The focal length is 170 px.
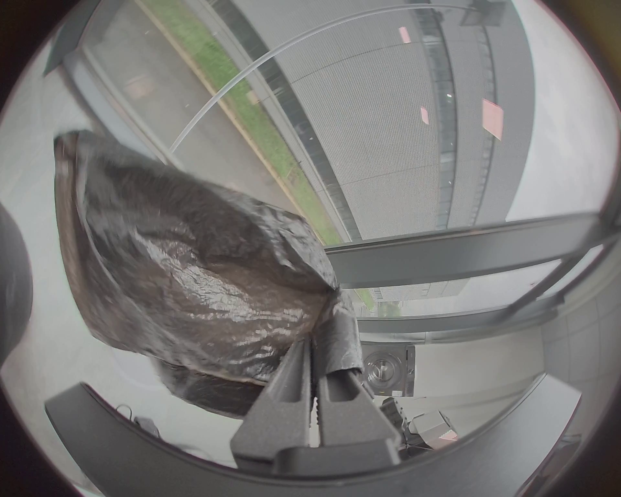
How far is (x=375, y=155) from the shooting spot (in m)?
0.685

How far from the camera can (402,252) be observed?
57.6 cm

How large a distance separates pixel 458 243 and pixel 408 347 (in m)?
1.661

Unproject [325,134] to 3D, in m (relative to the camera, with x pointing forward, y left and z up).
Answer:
(0.668, -0.066, 0.522)

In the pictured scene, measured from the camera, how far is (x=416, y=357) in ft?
5.403

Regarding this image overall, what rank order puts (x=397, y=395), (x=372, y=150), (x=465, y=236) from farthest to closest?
(x=397, y=395) > (x=372, y=150) > (x=465, y=236)

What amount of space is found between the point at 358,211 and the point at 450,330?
1.797m

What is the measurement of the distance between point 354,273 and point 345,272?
37mm

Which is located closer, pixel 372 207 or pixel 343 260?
pixel 343 260

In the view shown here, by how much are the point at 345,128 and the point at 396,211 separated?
50.1 centimetres

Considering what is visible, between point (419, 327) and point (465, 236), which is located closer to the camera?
point (465, 236)

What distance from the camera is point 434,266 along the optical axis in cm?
49.2

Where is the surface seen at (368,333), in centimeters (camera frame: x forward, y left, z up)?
(184.7, -69.8, -101.2)

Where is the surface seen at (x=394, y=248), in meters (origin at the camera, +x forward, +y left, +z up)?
(0.600, -0.321, 0.004)

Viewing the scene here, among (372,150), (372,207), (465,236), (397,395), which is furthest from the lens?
(397,395)

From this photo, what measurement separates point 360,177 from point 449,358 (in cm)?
237.0

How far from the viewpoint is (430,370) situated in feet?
4.892

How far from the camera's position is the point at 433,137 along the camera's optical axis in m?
0.510

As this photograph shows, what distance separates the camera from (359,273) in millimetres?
616

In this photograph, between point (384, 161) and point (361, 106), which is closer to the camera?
point (361, 106)

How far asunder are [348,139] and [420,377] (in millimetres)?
2488

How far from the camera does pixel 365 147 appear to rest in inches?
26.32

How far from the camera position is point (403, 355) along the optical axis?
1542 millimetres
